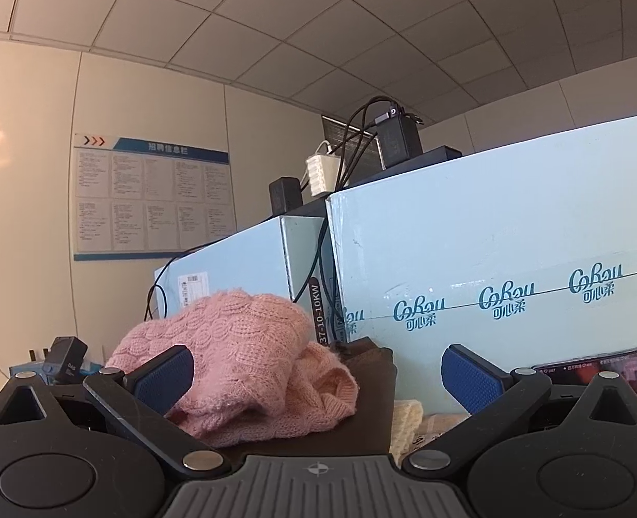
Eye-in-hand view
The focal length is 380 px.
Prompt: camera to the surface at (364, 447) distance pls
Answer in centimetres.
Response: 23.9

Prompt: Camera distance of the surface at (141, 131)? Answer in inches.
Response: 87.9

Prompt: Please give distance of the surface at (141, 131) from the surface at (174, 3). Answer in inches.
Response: 33.9

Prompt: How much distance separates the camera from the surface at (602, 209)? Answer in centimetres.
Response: 27.0

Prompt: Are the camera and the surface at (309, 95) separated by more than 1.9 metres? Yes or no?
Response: Yes

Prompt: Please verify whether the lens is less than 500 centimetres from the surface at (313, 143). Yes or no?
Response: Yes

